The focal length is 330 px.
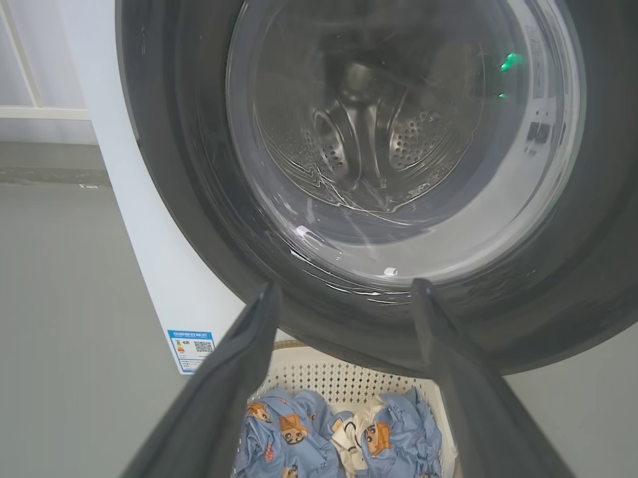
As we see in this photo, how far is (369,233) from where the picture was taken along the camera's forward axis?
1.428 feet

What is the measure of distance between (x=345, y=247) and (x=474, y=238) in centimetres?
17.0

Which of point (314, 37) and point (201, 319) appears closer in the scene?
point (314, 37)

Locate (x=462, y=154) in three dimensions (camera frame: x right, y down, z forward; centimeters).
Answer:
(17.7, -10.5, 38.7)

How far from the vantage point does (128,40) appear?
277 millimetres

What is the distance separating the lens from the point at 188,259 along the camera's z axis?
44.1 centimetres

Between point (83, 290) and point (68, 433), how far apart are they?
1.105ft

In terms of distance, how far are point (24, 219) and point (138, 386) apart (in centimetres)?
74.2

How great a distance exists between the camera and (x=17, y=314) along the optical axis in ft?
2.301

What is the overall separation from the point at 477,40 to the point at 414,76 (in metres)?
0.071

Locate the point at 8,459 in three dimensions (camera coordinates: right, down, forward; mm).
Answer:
(-442, 313, 482)

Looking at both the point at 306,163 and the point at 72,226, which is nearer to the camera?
the point at 306,163

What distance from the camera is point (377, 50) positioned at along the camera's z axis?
1.092ft

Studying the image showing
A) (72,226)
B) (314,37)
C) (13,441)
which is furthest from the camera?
(72,226)

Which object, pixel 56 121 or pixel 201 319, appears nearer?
pixel 201 319

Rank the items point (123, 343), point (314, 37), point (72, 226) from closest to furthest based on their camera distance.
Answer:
1. point (314, 37)
2. point (123, 343)
3. point (72, 226)

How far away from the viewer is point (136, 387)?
58.1cm

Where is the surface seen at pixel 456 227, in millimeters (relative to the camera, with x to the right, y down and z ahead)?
(179, -15, 414)

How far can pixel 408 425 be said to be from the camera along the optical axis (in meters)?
0.433

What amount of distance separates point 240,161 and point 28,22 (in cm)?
103.8

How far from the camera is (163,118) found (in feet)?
1.028

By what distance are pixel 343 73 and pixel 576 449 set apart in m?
0.666

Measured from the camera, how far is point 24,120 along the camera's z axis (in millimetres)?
1109
